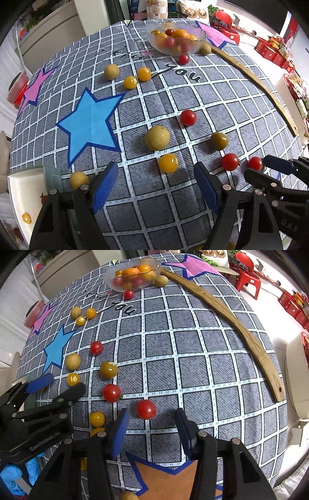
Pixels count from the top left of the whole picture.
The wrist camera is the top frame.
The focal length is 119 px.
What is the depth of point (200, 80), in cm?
17.4
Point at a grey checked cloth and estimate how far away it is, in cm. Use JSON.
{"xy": [174, 207], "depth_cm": 11.0}
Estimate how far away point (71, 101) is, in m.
0.171
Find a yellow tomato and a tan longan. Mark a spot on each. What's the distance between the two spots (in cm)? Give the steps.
Yellow tomato: at (168, 163), depth ≈ 11.3 cm
Tan longan: at (157, 137), depth ≈ 11.8 cm
Offset in the image plane ≈ 2.7 cm
Depth offset = 11.8 - 11.3 = 0.5 cm
Distance = √(offset in the image plane² + depth offset²) = √(2.7² + 0.5²) = 2.7 cm
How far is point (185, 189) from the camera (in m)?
0.117
